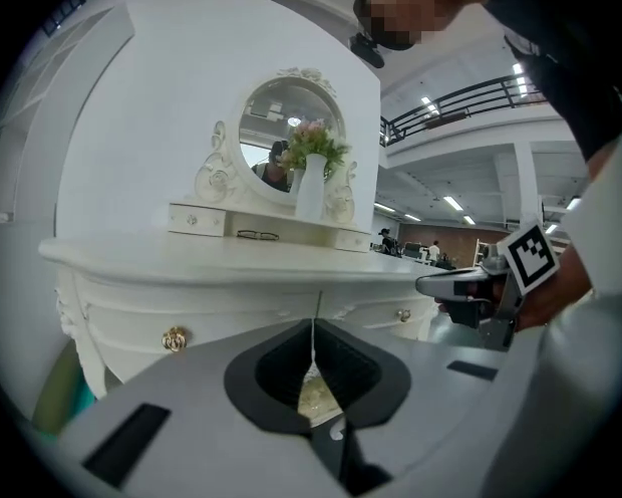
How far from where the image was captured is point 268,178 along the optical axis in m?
0.527

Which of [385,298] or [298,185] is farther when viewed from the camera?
[298,185]

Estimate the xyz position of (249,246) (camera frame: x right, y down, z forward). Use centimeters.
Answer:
(-13.9, -0.5, 32.7)

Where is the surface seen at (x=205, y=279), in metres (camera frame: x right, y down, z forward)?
(-0.116, 0.034, 0.146)

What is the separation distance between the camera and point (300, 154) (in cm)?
49.4

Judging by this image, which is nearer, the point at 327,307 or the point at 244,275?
the point at 244,275

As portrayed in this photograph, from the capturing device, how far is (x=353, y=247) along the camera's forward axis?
567 millimetres

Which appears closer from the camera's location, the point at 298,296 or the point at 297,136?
the point at 298,296

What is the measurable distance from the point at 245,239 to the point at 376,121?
997 mm

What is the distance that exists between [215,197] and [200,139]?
22.8 cm

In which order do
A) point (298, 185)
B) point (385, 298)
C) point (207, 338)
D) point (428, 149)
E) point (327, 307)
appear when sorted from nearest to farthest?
point (207, 338) < point (327, 307) < point (385, 298) < point (298, 185) < point (428, 149)

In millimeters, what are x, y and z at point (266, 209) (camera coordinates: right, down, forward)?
(-163, -145, 533)

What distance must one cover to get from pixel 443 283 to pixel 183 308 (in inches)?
12.24

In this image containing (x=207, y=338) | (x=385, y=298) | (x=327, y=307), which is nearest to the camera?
(x=207, y=338)

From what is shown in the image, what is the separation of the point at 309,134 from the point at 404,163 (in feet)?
9.211

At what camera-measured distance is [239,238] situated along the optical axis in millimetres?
440

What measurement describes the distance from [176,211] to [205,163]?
216 millimetres

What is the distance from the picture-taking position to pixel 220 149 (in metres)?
0.429

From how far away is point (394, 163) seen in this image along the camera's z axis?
2.497m

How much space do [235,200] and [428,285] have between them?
0.568 m

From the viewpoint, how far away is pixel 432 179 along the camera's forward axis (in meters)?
2.868

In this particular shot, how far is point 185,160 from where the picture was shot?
0.390 m

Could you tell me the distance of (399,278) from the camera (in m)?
0.263
